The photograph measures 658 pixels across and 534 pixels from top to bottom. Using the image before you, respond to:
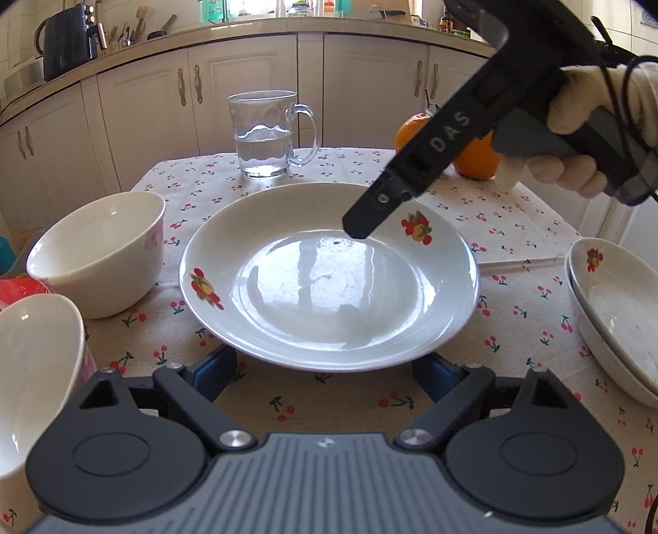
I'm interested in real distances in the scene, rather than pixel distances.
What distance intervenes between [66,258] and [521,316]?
0.332 meters

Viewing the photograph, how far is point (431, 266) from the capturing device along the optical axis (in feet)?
0.660

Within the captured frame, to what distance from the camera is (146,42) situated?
0.649 m

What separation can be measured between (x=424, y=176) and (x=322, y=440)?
0.353 ft

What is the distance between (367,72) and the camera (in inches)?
34.73

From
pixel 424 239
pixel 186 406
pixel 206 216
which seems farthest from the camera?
pixel 206 216

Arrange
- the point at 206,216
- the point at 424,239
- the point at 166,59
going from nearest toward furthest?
1. the point at 424,239
2. the point at 206,216
3. the point at 166,59

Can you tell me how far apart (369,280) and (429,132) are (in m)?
0.112

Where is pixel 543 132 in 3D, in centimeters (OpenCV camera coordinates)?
(11.1, -7.4, 11.5)

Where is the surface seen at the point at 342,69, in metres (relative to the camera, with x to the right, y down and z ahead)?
(0.056, -0.701, 0.867)

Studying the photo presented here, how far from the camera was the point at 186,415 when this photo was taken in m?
0.066

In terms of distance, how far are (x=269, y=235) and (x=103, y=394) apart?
0.565ft

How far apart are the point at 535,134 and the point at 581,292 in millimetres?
103

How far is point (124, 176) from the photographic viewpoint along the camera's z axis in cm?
97.5

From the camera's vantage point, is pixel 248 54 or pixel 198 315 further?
pixel 248 54

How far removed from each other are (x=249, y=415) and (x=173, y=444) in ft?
0.285

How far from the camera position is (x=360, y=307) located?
18.5 centimetres

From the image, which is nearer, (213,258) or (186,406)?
(186,406)

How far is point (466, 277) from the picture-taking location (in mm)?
164

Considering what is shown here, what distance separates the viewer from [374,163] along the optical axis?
387 mm

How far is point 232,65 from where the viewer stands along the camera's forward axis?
0.805m

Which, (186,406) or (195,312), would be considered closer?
(186,406)

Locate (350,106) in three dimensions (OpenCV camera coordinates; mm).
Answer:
(87, -598, 960)
